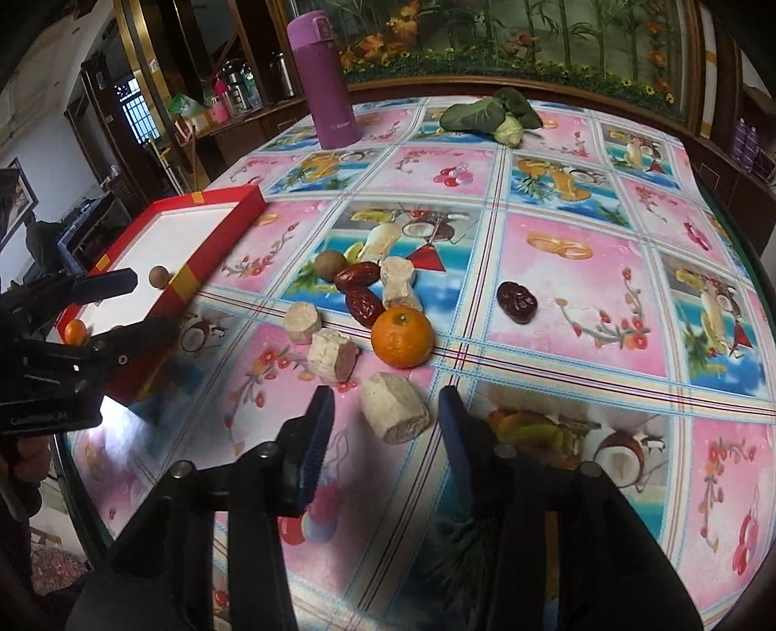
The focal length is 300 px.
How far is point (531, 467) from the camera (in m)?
0.07
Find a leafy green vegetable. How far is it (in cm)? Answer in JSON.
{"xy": [495, 114], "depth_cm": 28.6}
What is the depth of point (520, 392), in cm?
13.3
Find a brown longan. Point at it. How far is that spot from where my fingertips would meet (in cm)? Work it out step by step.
Where the fingertips would meet: at (386, 402), depth ≈ 12.9 cm
Brown longan: at (326, 265), depth ≈ 19.2 cm
Forward = object depth - fingertip depth = 19.2 - 12.9 = 6.3 cm
Right of the fingertips ≈ -3.9 cm
Down from the fingertips ≈ -7.3 cm
Total distance = √(forward² + right² + down²) = √(6.3² + (-3.9)² + (-7.3)²) = 10.4 cm
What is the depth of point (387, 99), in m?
1.01
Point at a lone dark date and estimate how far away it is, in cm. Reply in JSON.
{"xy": [518, 302], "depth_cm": 14.9}
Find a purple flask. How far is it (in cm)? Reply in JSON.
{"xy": [326, 80], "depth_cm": 30.0}
